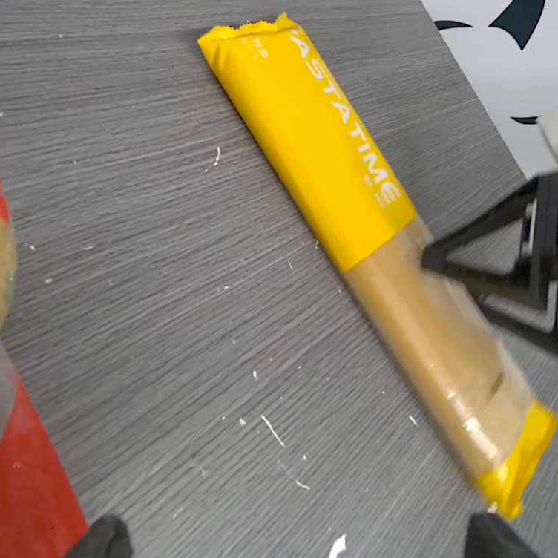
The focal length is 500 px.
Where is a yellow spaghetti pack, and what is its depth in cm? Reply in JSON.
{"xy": [268, 66], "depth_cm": 27.8}
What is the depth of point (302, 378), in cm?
24.8
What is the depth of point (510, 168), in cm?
48.3
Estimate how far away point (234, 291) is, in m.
0.24
